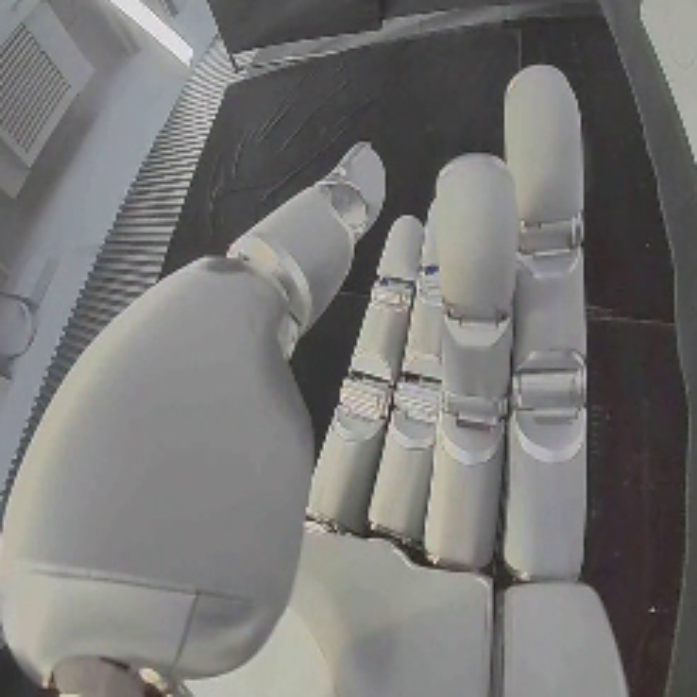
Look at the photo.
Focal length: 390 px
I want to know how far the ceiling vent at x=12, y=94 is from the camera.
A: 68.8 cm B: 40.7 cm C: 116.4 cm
C
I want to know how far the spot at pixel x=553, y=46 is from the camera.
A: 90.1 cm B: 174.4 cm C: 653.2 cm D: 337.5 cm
A
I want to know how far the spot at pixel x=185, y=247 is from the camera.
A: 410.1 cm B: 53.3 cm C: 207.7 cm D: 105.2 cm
D
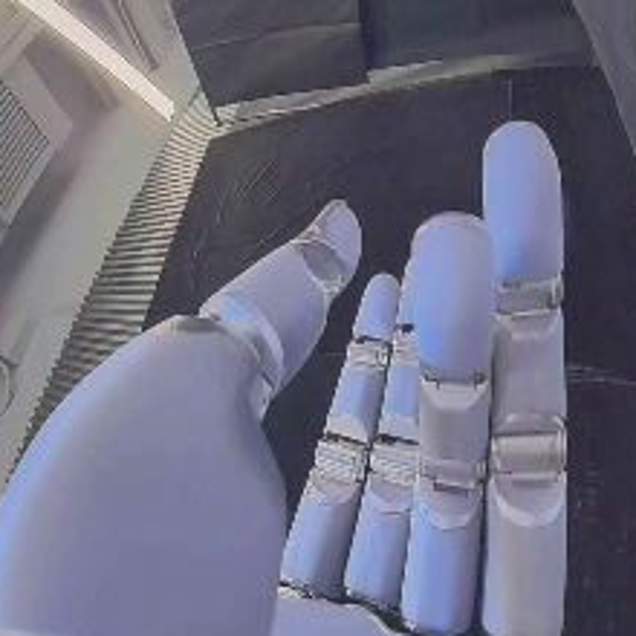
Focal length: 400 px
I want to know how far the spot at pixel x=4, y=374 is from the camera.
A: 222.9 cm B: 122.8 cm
B
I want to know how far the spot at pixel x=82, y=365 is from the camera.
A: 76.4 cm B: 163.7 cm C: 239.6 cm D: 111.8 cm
D
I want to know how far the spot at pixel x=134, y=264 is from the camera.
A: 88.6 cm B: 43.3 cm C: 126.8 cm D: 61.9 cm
C
